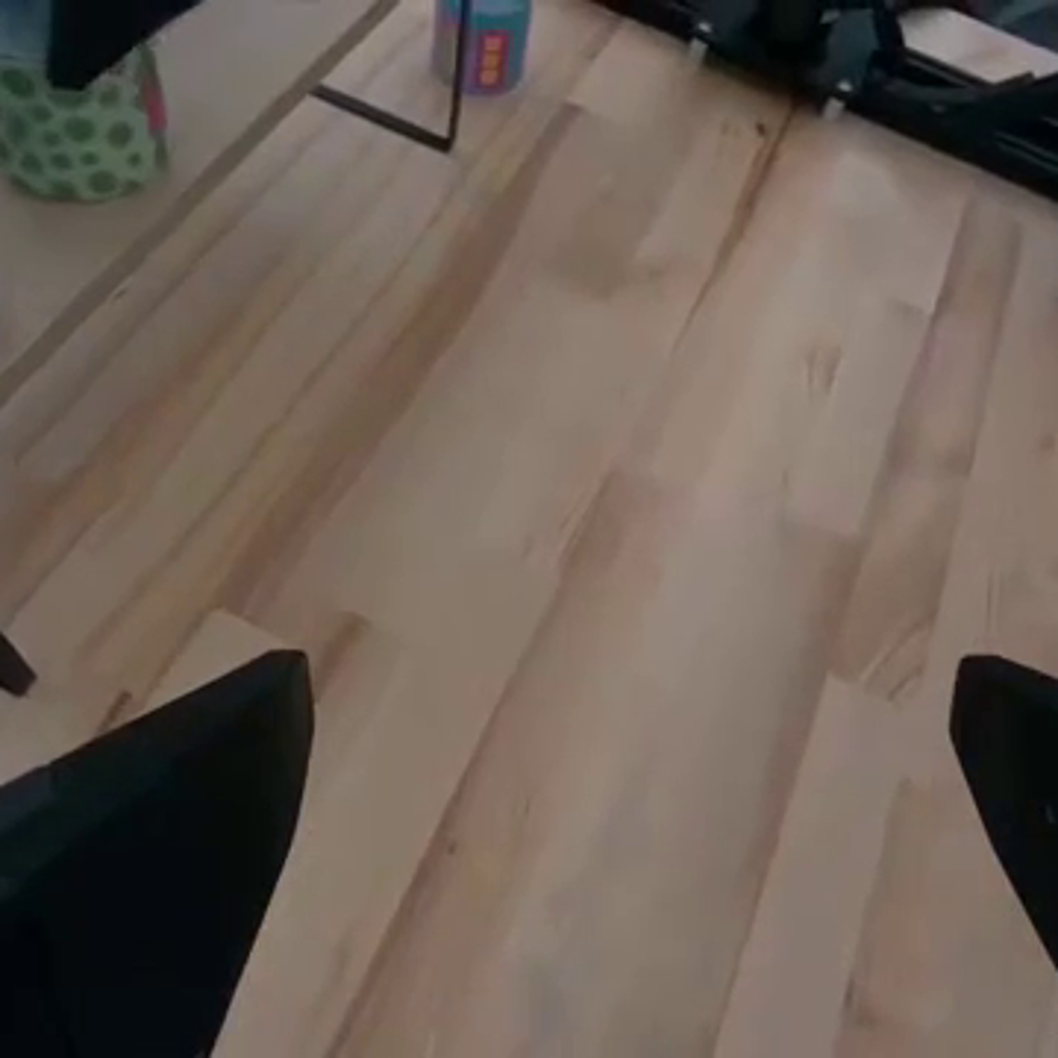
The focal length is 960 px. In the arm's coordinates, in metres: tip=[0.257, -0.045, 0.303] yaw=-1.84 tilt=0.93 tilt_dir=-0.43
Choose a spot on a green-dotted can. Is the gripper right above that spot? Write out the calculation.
Green-dotted can: at (74, 142)
Where the gripper would land: (418, 1007)
Error right in the picture ~ -0.151 m
Error up in the picture ~ 0.240 m
Picture right, in the arm's axes = (cos(yaw), sin(yaw)) = (cos(-1.84), sin(-1.84)) = (-0.266, -0.964)
Picture up, in the arm's axes = (-sin(yaw), cos(yaw)) = (0.964, -0.266)
Move = error right * picture right + error up * picture up = -0.151 * (-0.266, -0.964) + 0.240 * (0.964, -0.266) = (0.272, 0.082) m
Target = tip + move = (0.257, -0.045) + (0.272, 0.082) = (0.529, 0.037) m
Length of the move = sqrt(0.272**2 + 0.082**2) = 0.284 m
Lined up (within 0.02 m)? 0.284 >= 0.02, so no
